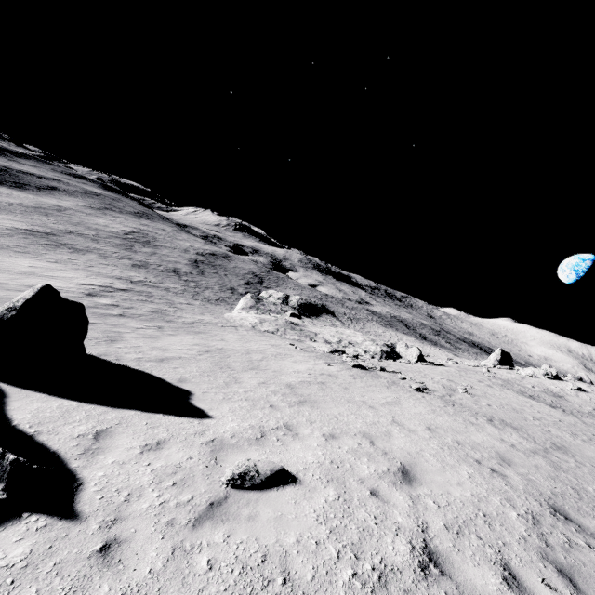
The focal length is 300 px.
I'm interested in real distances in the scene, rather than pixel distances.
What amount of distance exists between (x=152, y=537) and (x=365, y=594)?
257 cm

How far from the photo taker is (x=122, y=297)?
27.3 meters

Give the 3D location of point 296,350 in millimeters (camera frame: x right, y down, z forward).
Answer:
(-108, 4050, 22938)

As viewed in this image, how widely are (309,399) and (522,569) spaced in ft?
22.5

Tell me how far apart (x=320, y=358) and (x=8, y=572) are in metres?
18.8

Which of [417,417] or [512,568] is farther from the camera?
[417,417]

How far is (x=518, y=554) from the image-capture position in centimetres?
457

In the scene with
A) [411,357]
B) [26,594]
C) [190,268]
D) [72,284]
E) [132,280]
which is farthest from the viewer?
[190,268]

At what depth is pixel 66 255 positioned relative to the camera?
42.5m

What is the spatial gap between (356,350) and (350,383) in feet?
60.7

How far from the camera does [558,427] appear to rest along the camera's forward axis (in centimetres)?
1416

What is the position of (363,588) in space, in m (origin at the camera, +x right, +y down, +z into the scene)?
(0.77, 3.38, 3.46)

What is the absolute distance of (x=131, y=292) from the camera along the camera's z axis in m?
31.6

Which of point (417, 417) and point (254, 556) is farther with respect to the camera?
point (417, 417)

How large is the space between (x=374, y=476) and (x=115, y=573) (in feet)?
15.0

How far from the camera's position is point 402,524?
466cm

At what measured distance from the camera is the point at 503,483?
267 inches

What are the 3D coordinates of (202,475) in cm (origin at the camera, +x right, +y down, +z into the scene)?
(-159, 298, 498)

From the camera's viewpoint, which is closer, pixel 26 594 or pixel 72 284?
pixel 26 594

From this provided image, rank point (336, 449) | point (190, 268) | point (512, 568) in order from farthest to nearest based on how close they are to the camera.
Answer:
1. point (190, 268)
2. point (336, 449)
3. point (512, 568)

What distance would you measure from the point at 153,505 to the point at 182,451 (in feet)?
4.97

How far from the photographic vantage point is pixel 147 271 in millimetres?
50469

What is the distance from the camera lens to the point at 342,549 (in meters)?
3.93
